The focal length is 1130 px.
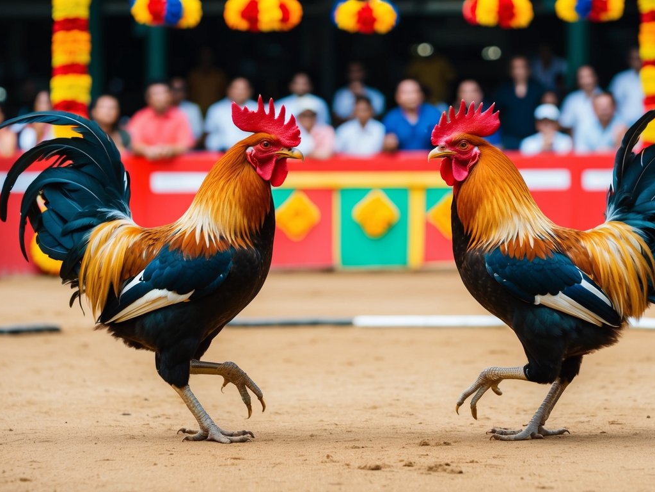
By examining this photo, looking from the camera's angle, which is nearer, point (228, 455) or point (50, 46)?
point (228, 455)

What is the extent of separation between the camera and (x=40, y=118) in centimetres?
612

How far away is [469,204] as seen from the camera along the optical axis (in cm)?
585

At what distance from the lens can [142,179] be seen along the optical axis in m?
13.5

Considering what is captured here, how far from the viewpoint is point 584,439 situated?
5783 mm

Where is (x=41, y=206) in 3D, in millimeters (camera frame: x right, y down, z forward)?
(-2954, -407, 11726)

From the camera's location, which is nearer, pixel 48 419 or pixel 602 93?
pixel 48 419

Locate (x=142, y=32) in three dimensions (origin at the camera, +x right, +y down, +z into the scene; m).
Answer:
(-3.18, -3.66, 19.49)

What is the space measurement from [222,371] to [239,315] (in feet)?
15.1

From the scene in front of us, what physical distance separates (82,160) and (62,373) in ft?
6.89

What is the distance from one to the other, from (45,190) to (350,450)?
2267 mm

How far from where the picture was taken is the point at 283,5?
12692 mm

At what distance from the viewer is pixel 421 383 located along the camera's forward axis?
750cm

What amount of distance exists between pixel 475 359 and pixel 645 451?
2.92 m

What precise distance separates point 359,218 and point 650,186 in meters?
7.65

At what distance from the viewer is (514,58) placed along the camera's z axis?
15.0 m

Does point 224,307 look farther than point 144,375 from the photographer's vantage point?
No

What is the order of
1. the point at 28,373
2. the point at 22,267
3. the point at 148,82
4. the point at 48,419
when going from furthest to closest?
the point at 148,82
the point at 22,267
the point at 28,373
the point at 48,419

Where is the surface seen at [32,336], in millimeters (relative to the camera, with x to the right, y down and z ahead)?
(-2472, 753, 9497)

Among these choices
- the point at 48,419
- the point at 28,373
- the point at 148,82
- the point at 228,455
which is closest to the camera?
the point at 228,455

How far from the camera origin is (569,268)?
18.6 feet

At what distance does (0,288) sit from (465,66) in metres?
9.84

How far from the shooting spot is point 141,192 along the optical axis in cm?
1350
